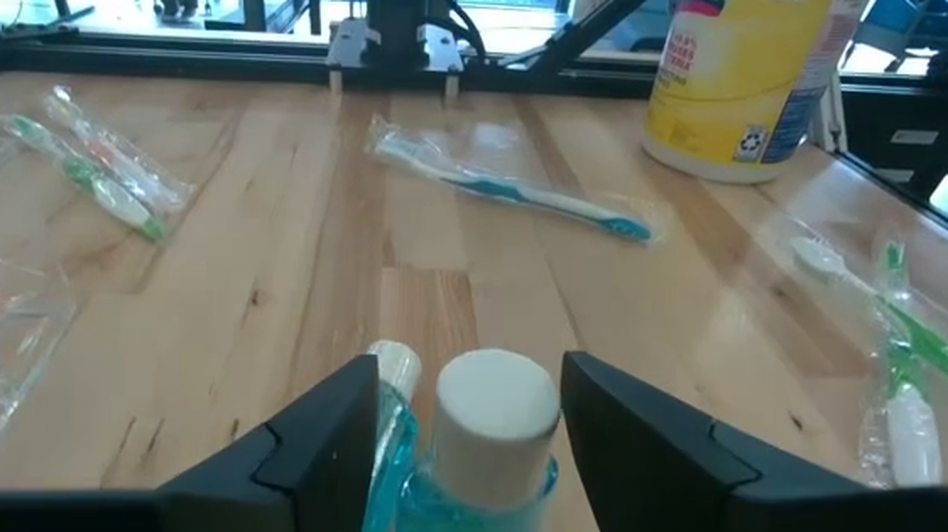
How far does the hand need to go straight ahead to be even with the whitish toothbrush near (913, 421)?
About 8.1 centimetres
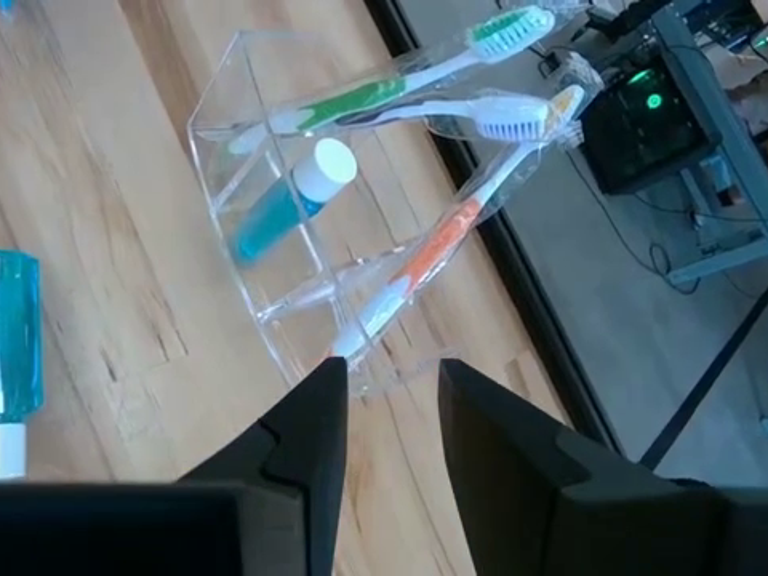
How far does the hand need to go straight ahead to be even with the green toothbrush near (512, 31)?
About 13.5 centimetres
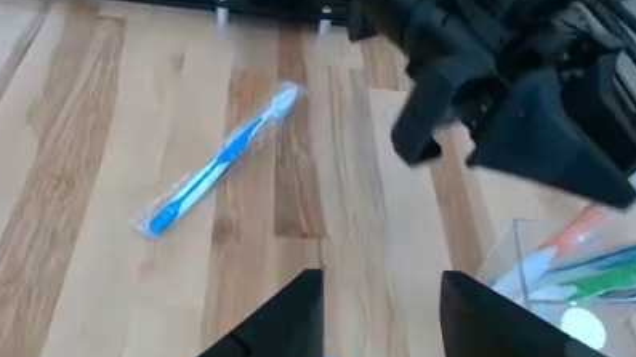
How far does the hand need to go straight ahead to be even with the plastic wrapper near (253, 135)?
About 33.1 centimetres
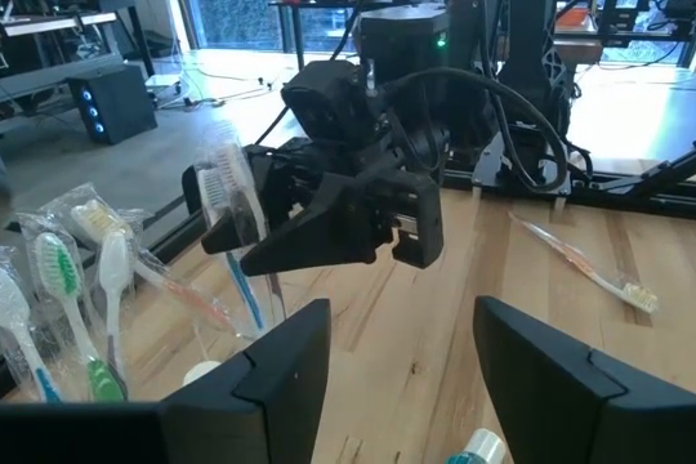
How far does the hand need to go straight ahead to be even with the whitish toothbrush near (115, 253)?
About 10.5 centimetres
